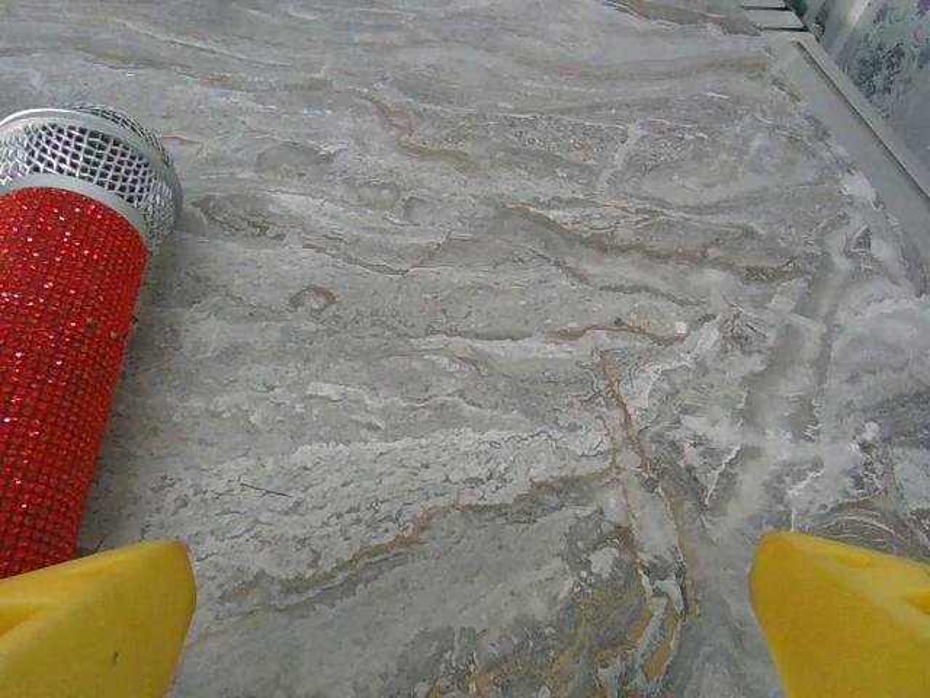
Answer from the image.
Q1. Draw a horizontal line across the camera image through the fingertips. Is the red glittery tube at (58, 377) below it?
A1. no

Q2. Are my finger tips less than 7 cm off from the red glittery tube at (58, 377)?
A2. no

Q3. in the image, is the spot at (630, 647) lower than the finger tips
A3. yes

